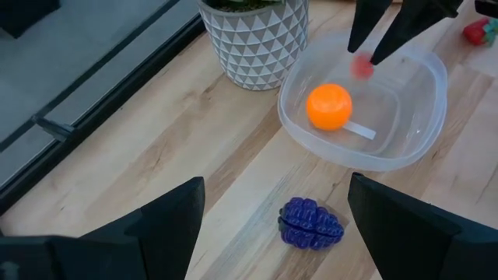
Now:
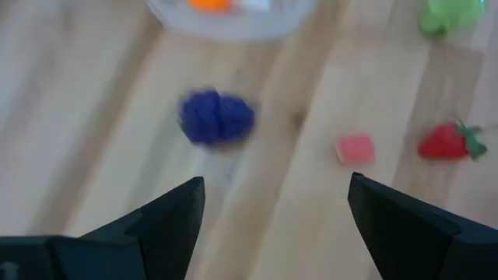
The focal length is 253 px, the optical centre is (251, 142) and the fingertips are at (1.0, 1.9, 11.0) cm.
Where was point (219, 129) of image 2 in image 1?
[313, 238]
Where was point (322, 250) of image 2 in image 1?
out of view
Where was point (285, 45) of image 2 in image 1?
[381, 177]
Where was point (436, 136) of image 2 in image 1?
out of view
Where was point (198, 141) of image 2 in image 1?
[290, 243]
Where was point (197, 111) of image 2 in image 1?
[297, 214]
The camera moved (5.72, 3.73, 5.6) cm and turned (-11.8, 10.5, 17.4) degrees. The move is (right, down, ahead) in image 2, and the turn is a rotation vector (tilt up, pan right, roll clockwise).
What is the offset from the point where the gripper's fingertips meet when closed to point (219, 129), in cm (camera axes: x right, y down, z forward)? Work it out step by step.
Match in image 1: (313, 238)
Lens distortion: small
With the camera's turn undone = (313, 238) rotated by (11.8, -10.5, -17.4) degrees = (280, 166)
Shift in x = 280 - 219 = 61 px
Pixels from centre = 280 - 251 = 29 px
Depth = (focal length · move right - pixels from centre · move ahead) / shift = (253 · 5.72 - 29 · 5.6) / 61 = (1447.16 - 162.4) / 61 = 1284.76 / 61 = 21.1 cm
Right of the camera = (x - centre x) · depth / focal length = (219 - 251) · 21.1 / 253 = -2.7 cm
Down from the camera = (y - centre y) · depth / focal length = (129 - 142) · 21.1 / 253 = -1.1 cm
Offset = (right, down, depth) - fingertips = (-2.7, -1.1, 21.1) - (1.0, 1.9, 11.0) = (-3.7, -3.0, 10.1) cm
Would the fingertips close on that exact spot? no
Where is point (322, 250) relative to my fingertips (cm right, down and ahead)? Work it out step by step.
Match in image 1: out of view, so can't triangulate
Depth ≈ 21.3 cm
Right of the camera = (x - centre x) · depth / focal length = (322 - 251) · 21.3 / 253 = 6.0 cm
Down from the camera = (y - centre y) · depth / focal length = (250 - 142) · 21.3 / 253 = 9.1 cm
Offset = (right, down, depth) - fingertips = (6.0, 9.1, 21.3) - (1.0, 1.9, 11.0) = (5.0, 7.2, 10.3) cm
Would the fingertips close on that exact spot? no
